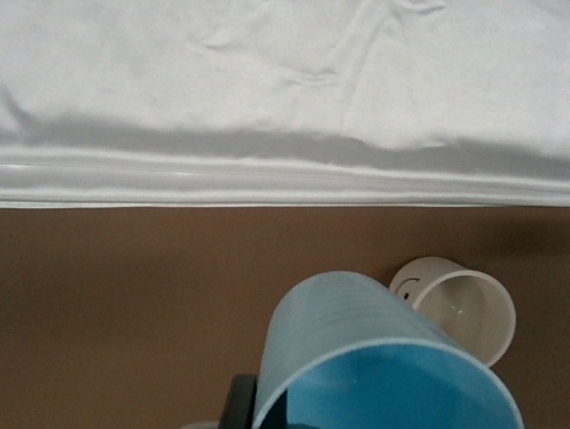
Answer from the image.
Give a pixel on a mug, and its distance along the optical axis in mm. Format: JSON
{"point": [456, 306], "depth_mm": 476}
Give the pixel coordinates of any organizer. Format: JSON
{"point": null}
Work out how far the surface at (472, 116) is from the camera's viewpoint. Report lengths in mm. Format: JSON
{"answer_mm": 466}
